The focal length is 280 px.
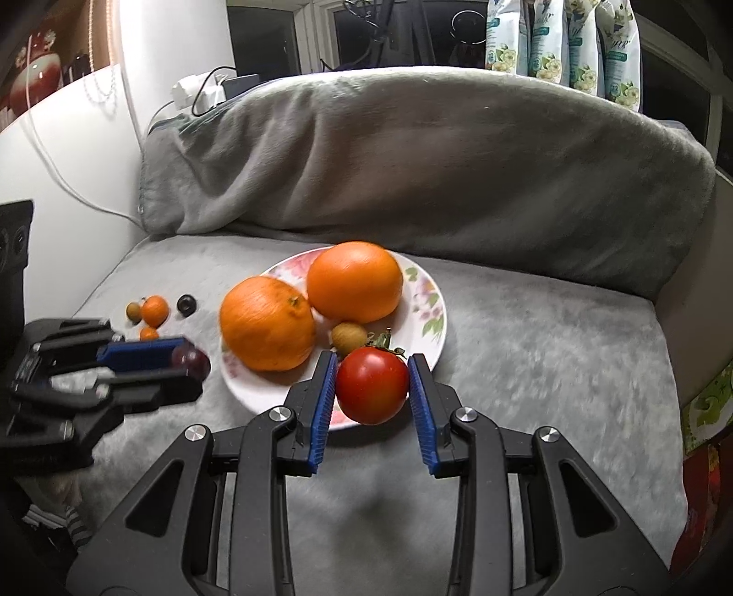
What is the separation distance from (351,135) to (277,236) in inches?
7.07

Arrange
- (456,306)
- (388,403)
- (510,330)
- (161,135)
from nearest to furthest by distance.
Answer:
(388,403), (510,330), (456,306), (161,135)

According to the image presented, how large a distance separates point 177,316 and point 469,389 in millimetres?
305

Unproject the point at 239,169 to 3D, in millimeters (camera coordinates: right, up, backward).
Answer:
(-168, 155, -314)

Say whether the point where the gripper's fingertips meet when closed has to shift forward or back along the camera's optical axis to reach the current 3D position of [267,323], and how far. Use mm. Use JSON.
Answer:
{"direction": "forward", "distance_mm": 42}

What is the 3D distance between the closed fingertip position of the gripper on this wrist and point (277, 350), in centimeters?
7.6

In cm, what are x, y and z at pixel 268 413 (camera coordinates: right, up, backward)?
(-3.1, -3.8, -7.6)

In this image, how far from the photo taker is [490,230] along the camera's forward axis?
257 millimetres

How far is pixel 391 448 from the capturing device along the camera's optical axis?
0.158 m

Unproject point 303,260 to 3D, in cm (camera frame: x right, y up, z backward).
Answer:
(-6.4, 2.8, -26.9)

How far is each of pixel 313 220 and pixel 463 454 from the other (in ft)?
0.982

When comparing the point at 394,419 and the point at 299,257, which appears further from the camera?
the point at 299,257

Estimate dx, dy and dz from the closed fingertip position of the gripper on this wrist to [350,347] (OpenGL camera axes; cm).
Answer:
(-1.4, -0.5, -6.8)

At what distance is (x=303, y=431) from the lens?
7.3 centimetres

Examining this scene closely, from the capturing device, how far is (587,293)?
0.229 m

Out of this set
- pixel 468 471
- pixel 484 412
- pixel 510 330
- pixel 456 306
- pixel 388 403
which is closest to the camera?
pixel 468 471

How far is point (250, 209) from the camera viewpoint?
0.341 meters

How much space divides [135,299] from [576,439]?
514 mm

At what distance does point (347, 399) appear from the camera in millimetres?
105

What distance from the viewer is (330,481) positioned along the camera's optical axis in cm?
14.4

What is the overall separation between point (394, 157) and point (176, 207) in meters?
0.384

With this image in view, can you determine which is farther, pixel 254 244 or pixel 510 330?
pixel 254 244

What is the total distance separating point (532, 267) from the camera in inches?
10.18

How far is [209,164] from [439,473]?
40.3cm

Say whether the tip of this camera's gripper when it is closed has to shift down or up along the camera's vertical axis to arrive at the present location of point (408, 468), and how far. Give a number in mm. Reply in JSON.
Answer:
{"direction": "down", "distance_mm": 73}

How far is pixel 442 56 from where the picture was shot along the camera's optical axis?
979mm

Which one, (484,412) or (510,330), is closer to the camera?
(484,412)
